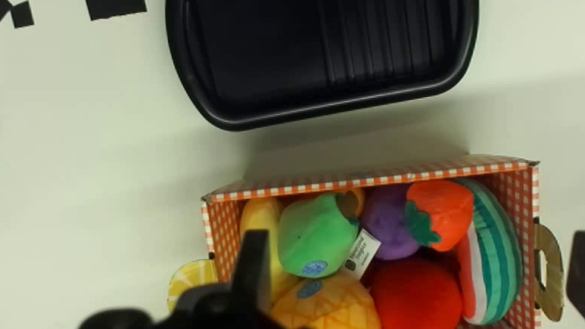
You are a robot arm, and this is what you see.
Operator: At what distance from the camera does the red fruit at [417, 307] appear, in centimeters?
Robot: 44.4 cm.
Operator: what's the real distance the green fruit at [319, 234] to the strawberry at [446, 213]
Give it in centimeters.
Robot: 9.5 cm.
Operator: Measure how far the watermelon slice at [497, 258] and the spot at [448, 231] are from each other. Give it in centimeters.
Robot: 6.2 cm.
Operator: Checking: how far is the red fruit at [417, 307] from the pineapple at [345, 318], in centimeters?
Robot: 6.6 cm.
Operator: the pineapple at [345, 318] further than 20 cm from cam
Robot: Yes.
Operator: Roughly how far is the spot at [549, 101] from the spot at [496, 124] in the actual scene, in centimeters?
Robot: 5.0 cm.
